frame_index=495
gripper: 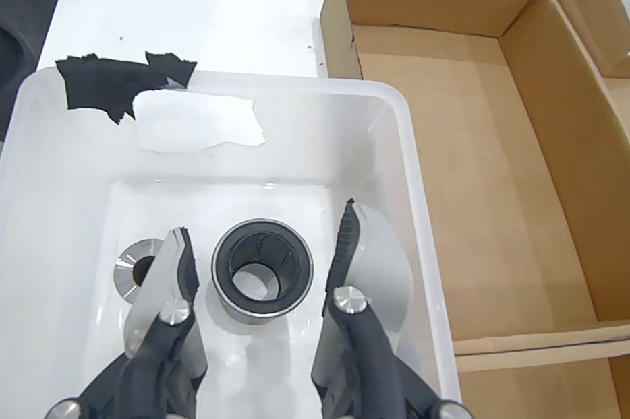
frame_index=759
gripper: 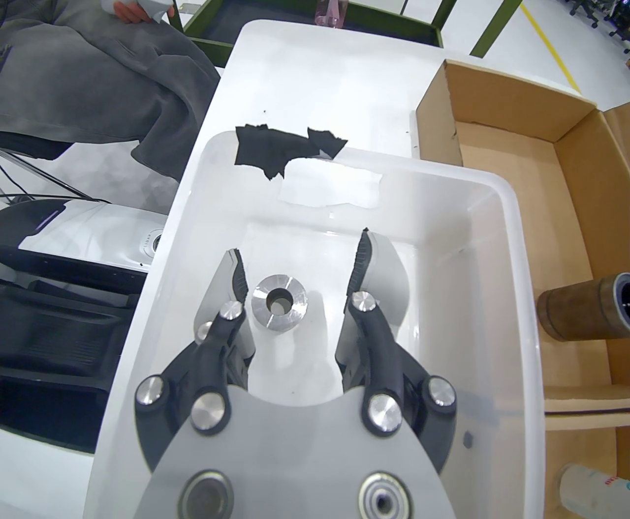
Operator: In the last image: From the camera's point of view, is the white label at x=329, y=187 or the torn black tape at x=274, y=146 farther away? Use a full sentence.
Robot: Between the torn black tape at x=274, y=146 and the white label at x=329, y=187, the object deeper in the scene is the white label.
